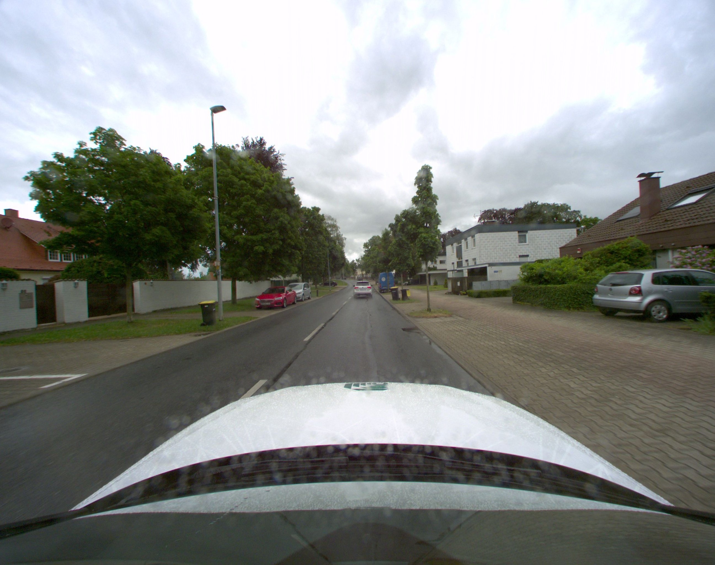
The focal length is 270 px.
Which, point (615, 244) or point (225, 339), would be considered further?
point (615, 244)

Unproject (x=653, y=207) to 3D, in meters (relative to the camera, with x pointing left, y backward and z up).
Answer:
(-14.69, -13.51, 3.67)

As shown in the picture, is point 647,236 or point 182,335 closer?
point 182,335

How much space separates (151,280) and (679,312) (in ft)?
79.5

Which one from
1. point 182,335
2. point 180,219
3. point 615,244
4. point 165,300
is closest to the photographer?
point 182,335

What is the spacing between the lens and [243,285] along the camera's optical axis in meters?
30.2

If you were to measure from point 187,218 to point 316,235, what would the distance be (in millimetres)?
29964

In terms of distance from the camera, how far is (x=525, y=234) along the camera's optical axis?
3089 centimetres

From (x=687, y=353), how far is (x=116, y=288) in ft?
73.0

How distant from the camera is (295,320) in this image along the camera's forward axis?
11.5 m

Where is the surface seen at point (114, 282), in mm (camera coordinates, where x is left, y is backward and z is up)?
(15671, -16886, -76)

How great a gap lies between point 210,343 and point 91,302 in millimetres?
12037

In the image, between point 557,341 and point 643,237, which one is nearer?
point 557,341

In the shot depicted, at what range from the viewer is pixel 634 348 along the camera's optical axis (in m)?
5.00

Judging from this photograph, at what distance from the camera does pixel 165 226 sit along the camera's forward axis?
406 inches

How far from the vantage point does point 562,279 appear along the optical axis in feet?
34.7

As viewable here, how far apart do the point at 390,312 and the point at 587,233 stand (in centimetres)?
1429

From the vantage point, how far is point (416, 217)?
11842mm

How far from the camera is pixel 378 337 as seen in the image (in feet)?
24.2

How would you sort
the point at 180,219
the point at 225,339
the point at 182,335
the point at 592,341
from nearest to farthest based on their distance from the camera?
the point at 592,341 → the point at 225,339 → the point at 182,335 → the point at 180,219

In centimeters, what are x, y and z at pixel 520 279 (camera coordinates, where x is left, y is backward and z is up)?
(-749, -1265, 7)

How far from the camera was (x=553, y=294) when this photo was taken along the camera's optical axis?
10.4 meters

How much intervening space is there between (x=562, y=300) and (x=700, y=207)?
8228 mm
